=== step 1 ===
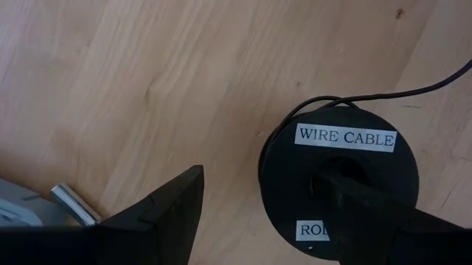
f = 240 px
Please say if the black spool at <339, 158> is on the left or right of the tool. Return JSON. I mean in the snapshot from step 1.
{"estimate": "right"}
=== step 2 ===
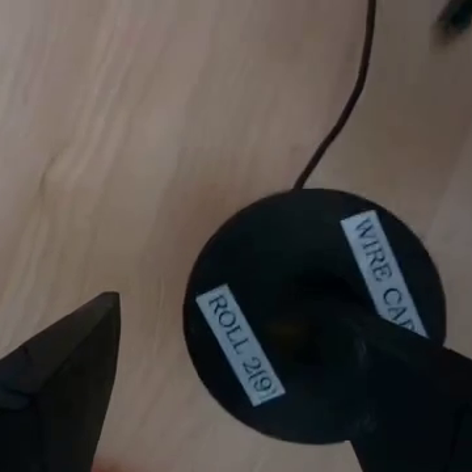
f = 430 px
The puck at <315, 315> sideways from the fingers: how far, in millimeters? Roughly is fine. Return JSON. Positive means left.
{"left_mm": -23}
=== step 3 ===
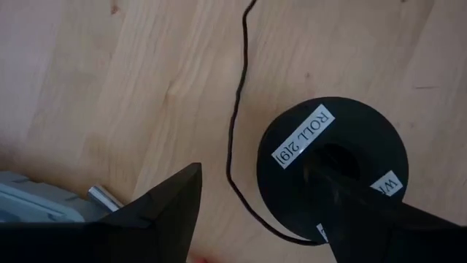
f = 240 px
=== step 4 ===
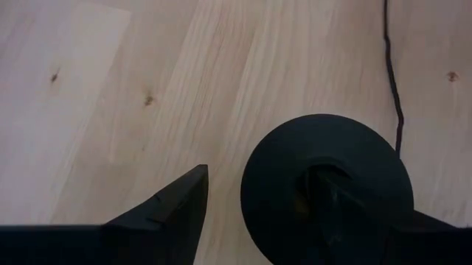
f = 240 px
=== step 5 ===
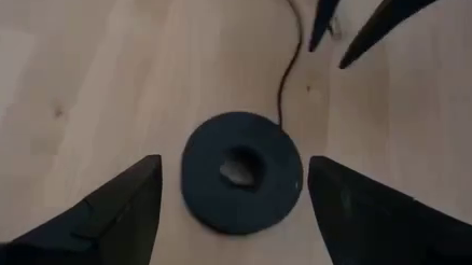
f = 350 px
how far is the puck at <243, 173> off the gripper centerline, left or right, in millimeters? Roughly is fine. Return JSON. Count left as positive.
{"left_mm": -12}
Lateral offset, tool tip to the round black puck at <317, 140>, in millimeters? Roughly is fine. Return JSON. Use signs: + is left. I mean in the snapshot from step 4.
{"left_mm": -24}
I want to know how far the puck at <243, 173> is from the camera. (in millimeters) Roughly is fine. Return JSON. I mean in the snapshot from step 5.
{"estimate_mm": 204}
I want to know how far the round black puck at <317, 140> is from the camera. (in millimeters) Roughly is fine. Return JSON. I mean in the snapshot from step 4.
{"estimate_mm": 103}
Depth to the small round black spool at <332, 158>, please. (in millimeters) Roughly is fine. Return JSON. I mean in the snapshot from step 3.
{"estimate_mm": 107}
